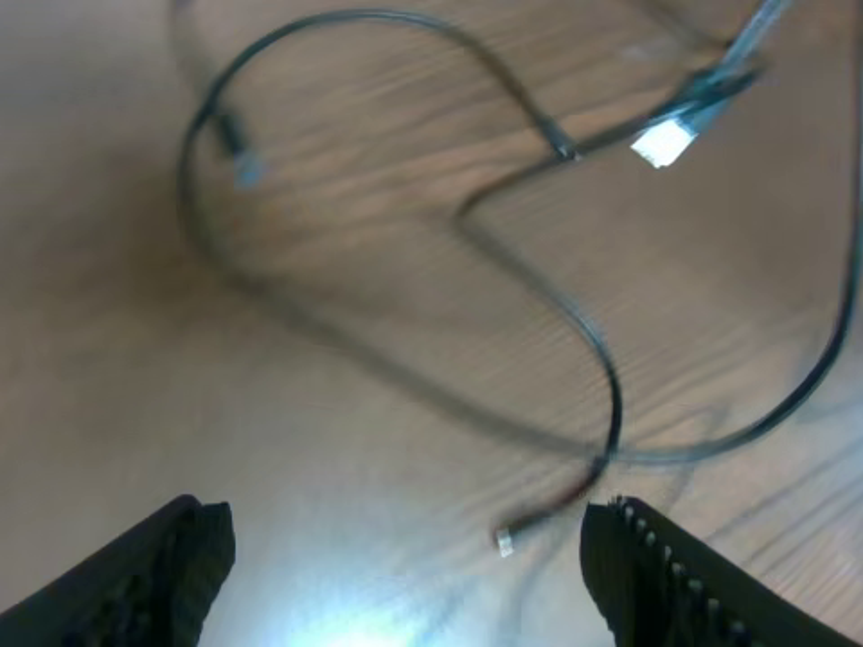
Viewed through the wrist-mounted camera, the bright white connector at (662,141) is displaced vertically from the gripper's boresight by 0.011 m up.
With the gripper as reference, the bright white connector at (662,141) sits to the right.
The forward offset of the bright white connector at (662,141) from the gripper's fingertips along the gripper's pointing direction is 0.333 m.
